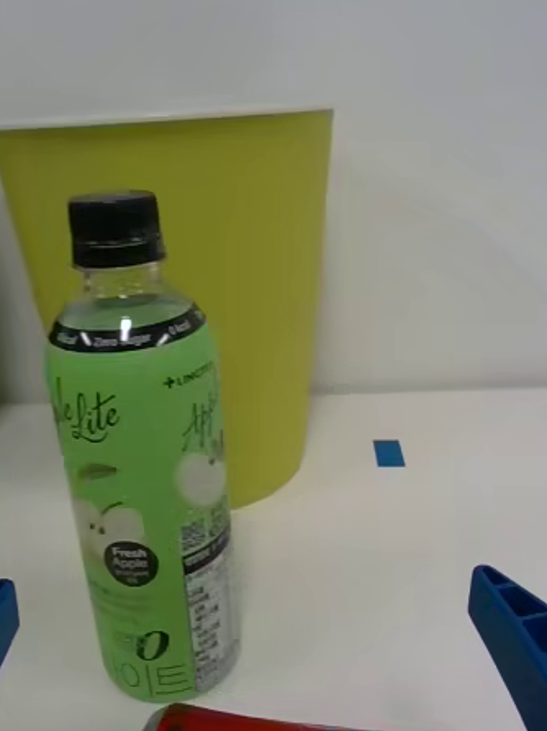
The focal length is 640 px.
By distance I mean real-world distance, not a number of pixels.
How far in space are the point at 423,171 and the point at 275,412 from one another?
231 millimetres

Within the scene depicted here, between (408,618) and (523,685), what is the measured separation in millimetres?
207

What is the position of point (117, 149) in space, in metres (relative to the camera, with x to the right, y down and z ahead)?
(-0.072, -0.099, 0.298)

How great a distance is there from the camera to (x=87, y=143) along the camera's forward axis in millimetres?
298

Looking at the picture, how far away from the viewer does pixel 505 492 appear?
41.5 cm

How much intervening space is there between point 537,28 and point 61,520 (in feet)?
1.520

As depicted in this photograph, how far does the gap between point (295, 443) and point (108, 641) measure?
201mm

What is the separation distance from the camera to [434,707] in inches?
10.49

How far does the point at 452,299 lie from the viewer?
541 mm

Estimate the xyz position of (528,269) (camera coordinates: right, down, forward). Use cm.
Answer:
(20.5, -7.7, 53.3)

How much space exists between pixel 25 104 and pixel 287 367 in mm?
282

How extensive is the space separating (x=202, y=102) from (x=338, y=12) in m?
0.111

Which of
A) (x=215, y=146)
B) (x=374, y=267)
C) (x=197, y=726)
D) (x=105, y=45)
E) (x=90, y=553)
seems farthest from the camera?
(x=374, y=267)

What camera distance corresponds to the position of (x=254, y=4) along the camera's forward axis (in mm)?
453

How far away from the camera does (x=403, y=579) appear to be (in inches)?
13.42

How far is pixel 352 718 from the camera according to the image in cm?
26.2

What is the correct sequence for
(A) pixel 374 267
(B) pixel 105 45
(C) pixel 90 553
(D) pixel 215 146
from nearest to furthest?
(C) pixel 90 553 < (D) pixel 215 146 < (B) pixel 105 45 < (A) pixel 374 267

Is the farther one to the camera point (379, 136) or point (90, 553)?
point (379, 136)

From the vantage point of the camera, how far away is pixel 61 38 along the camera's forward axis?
0.458m

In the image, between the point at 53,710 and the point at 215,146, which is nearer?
the point at 53,710

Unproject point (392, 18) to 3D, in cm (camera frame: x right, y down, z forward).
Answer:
(8.1, -23.9, 45.9)

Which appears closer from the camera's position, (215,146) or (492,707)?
(492,707)

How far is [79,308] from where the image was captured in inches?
8.63
